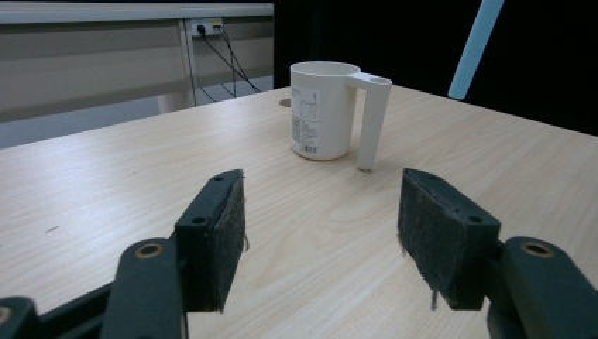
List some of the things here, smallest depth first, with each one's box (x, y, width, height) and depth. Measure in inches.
1. light blue stick: [448, 0, 56, 100], 8.9 in
2. white plastic mug: [291, 61, 101, 110], 12.1 in
3. white power outlet: [190, 18, 33, 19], 57.4 in

